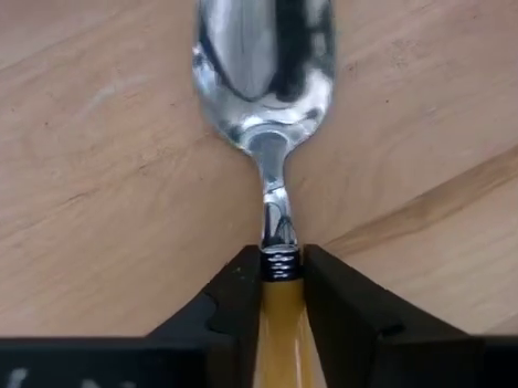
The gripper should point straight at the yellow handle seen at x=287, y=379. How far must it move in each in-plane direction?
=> right by 0.2 cm; down by 3.1 cm
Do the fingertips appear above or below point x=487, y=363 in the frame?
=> above
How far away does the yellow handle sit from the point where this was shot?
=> around 10.7 cm
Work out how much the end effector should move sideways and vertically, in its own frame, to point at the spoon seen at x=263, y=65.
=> left by 0.6 cm; up by 5.7 cm
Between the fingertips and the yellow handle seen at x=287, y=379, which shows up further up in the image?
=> the fingertips
